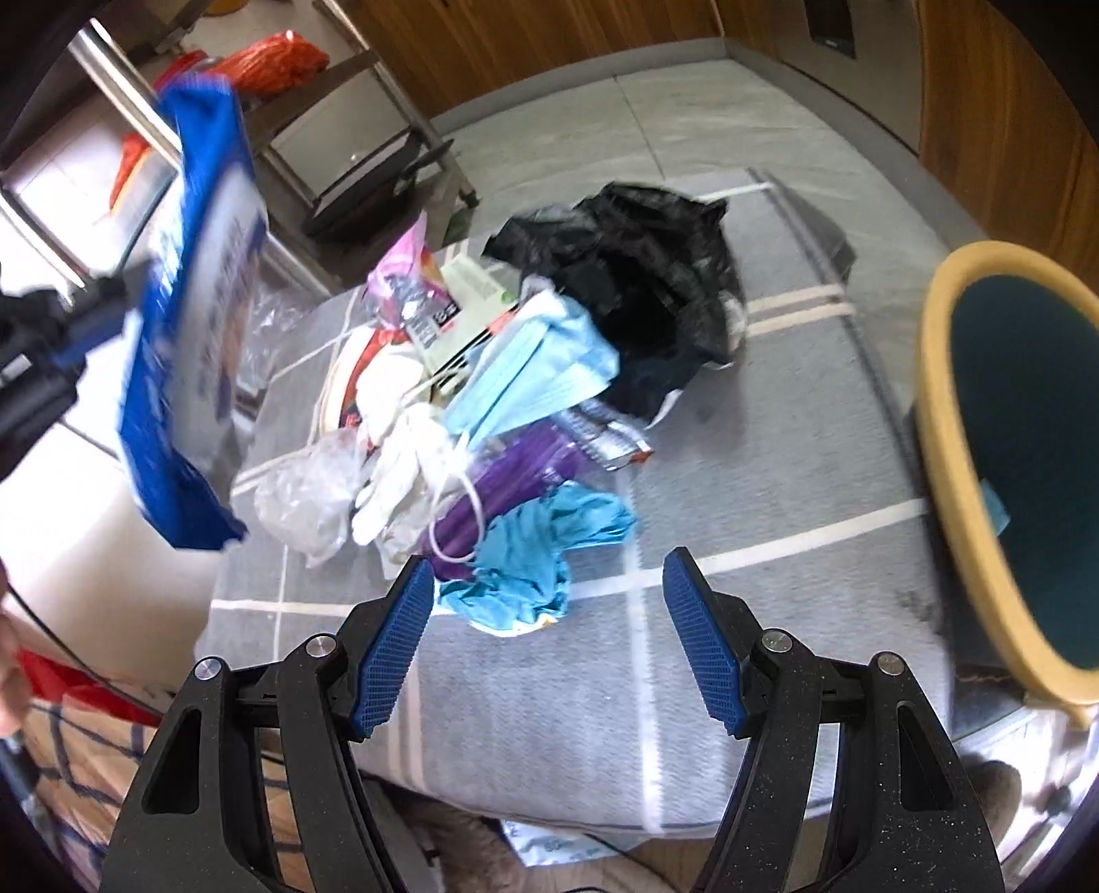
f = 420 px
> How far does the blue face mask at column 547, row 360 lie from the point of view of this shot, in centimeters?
around 16.6cm
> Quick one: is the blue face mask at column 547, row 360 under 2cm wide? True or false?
false
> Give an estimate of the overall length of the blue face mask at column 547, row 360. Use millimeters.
around 77mm
